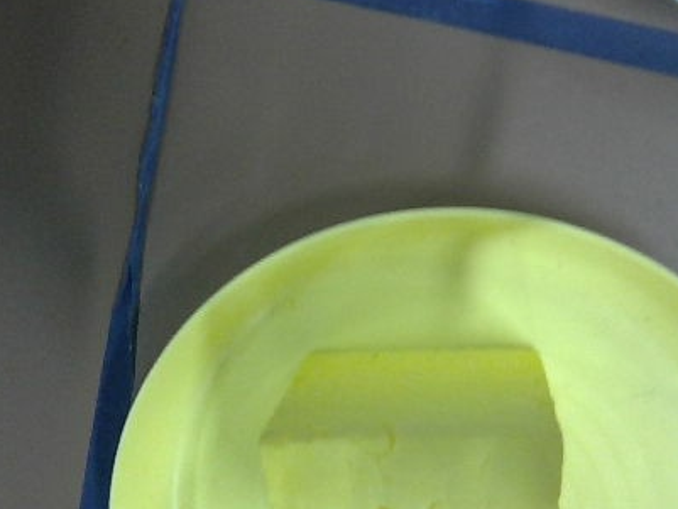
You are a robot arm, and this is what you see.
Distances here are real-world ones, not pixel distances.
Going straight from pixel (306, 257) to pixel (582, 92) covers 8 cm.
The photo places pixel (580, 32) at a depth of 20 cm.
Pixel (306, 257) sits 20 cm from the camera.
Between pixel (582, 92) and pixel (391, 445), the lens is nearest to pixel (391, 445).
The distance of pixel (391, 445) from pixel (492, 36) is about 11 cm.
